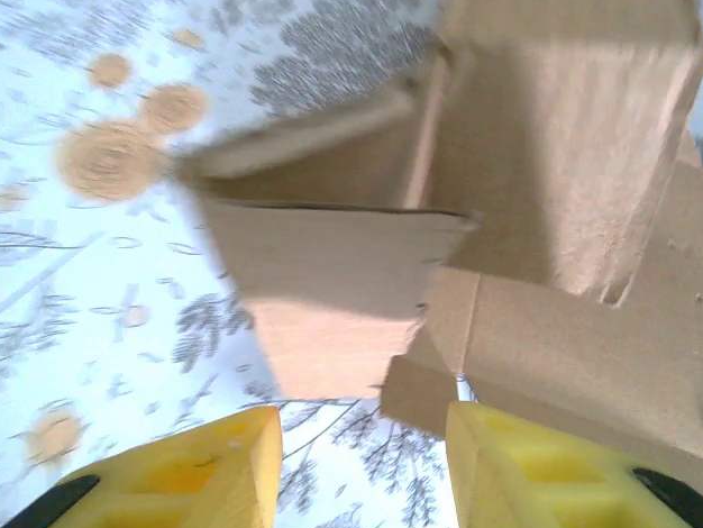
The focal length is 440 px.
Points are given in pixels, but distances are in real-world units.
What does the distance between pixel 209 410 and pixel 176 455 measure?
104mm

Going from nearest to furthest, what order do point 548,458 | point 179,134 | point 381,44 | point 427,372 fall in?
point 548,458 → point 427,372 → point 179,134 → point 381,44

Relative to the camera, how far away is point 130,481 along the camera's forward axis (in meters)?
0.064

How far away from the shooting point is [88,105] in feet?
0.699

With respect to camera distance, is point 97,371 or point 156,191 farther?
point 156,191

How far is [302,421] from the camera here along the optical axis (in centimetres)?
17.3

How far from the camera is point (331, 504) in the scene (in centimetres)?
16.4

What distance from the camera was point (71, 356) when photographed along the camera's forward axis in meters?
0.167

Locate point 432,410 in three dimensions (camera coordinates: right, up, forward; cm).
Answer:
(3.5, -6.3, 18.6)

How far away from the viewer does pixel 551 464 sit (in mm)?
71

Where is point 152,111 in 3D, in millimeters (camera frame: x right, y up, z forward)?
(-100, 76, 219)

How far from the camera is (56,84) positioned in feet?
0.703

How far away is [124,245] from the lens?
0.618 feet

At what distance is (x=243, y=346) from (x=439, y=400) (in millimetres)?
87

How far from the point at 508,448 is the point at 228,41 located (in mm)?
256

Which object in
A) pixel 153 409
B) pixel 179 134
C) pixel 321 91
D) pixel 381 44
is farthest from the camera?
pixel 381 44

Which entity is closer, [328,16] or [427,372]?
[427,372]

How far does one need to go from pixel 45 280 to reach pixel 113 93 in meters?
0.101

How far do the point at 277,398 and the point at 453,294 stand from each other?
0.308ft

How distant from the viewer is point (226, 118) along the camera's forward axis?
226 millimetres

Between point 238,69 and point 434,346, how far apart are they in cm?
18.1

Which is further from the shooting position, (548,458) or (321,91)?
(321,91)

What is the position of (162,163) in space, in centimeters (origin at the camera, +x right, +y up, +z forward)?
(-9.0, 4.8, 20.8)
